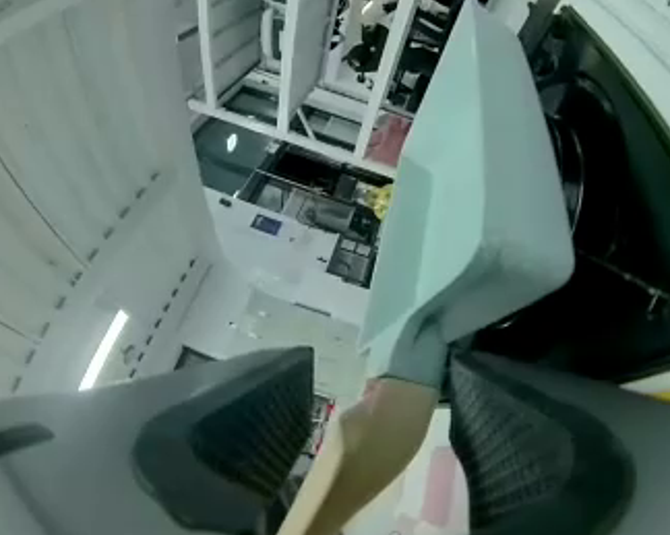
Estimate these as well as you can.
depth from camera for pixel (273, 71)
Give it in feet. No need to be exact. Use a full sentence.
Answer:
The range from the camera to pixel (273, 71) is 6 ft.
I'm wondering how far pixel (261, 329) is from pixel (433, 461). Give it in feet. No need to be exact. Use a full sentence.
Answer:
Measured in 3D, the distance from pixel (433, 461) to pixel (261, 329) is 14 ft.
How far is pixel (273, 71) from pixel (352, 306)? Give it in feet. No need to be exact. Use a full sentence.
Answer:
As the crow flies, pixel (273, 71) to pixel (352, 306) is 11 ft.
Estimate depth: pixel (261, 329). Give it in feet. No need to be exact. Use a full sentence.
Answer:
Pixel (261, 329) lies at roughly 14 ft from the camera.
How much distance lies between pixel (145, 286) and pixel (402, 199), point to point? Give it in feet. No need to be exact. Use a full sentence.
Answer:
Pixel (145, 286) and pixel (402, 199) sit about 12 ft from each other.
